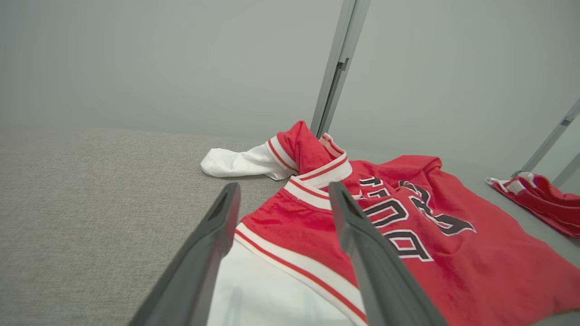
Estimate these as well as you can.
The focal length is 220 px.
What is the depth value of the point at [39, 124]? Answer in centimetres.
around 55.1 cm
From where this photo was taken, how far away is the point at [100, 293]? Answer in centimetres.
around 14.0 cm
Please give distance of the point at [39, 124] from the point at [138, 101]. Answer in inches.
around 10.6 in
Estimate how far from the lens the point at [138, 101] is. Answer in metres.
around 0.575 m
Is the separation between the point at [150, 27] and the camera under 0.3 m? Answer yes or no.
no
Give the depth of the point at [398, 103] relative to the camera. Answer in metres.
around 0.727 m
